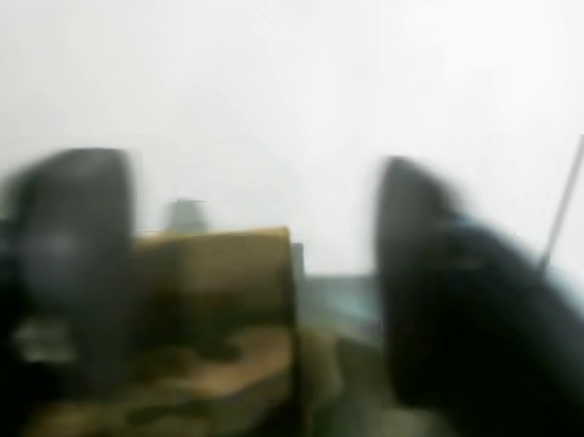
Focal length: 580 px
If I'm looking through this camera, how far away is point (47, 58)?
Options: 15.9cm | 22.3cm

15.9cm

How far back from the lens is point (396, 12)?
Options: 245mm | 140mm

140mm

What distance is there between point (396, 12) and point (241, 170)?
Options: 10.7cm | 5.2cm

5.2cm

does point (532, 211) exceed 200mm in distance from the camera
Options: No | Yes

No

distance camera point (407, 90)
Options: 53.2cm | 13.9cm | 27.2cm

13.9cm

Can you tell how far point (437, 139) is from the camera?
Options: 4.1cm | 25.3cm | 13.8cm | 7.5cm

13.8cm

